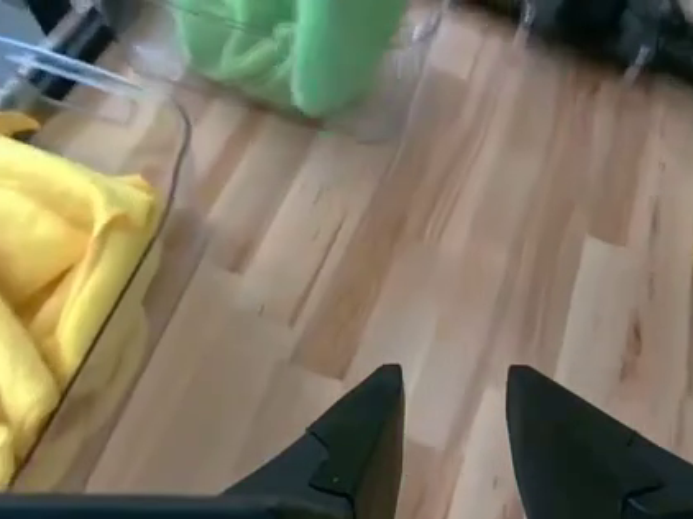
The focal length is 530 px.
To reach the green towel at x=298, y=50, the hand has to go left.
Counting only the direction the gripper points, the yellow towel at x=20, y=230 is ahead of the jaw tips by 0.148 m.
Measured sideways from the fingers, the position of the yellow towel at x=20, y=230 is 0.196 m left.
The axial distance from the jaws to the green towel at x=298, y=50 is 0.304 m.
